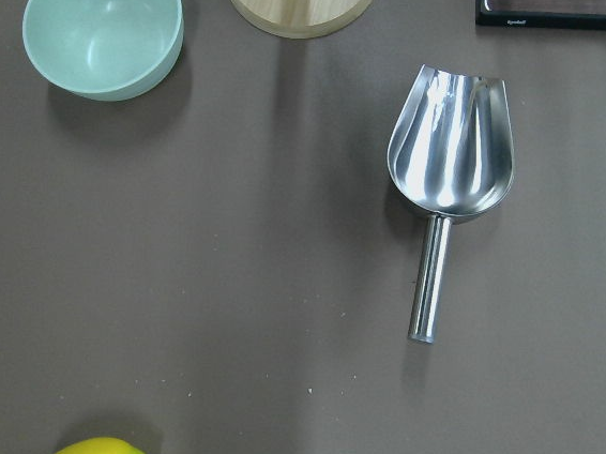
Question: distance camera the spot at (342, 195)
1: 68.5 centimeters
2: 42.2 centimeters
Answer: 2

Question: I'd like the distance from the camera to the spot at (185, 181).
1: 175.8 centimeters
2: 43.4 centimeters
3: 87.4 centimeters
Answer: 2

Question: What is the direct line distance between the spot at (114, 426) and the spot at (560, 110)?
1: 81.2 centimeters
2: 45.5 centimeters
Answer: 2

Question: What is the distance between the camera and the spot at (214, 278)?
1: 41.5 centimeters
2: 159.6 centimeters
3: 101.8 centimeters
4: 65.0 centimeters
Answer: 1

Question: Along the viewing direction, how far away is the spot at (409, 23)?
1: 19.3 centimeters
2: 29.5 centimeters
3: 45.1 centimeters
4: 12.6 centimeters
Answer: 3

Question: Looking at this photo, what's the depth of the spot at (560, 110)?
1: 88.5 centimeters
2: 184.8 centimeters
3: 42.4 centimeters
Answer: 3

